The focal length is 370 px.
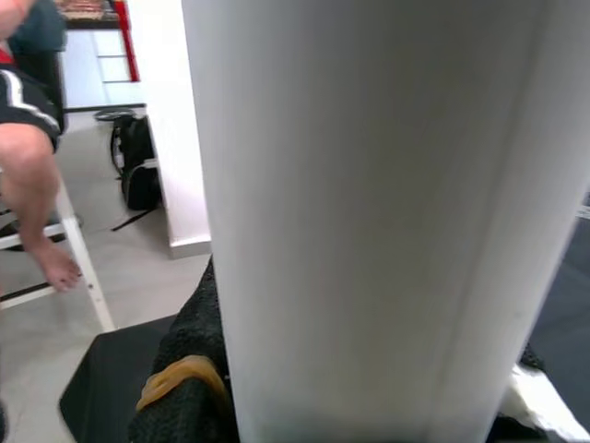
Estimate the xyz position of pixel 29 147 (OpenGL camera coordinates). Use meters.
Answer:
(-0.586, 0.155, -0.814)

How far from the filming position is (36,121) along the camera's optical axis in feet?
2.776

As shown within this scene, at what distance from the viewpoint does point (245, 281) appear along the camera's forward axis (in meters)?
0.048

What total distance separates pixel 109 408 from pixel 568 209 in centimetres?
28.4

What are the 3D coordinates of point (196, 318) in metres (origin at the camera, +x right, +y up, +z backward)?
(-0.019, -0.019, -0.070)

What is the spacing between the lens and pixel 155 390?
61mm

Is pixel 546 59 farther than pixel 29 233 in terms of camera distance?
No

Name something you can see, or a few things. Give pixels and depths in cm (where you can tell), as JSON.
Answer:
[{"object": "rubber band", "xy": [188, 368]}, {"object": "leg", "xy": [369, 212], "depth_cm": 3.8}, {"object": "person", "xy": [37, 185], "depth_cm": 86.6}]

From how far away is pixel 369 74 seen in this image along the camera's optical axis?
0.033 metres

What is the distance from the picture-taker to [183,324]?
0.227 feet

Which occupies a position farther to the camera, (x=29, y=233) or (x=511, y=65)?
(x=29, y=233)

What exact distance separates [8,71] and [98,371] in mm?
919

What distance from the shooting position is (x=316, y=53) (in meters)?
0.033

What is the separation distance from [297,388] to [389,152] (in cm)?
3.4

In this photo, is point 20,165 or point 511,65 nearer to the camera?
point 511,65

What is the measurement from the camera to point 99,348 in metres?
0.288

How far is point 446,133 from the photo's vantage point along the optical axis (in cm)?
3.5
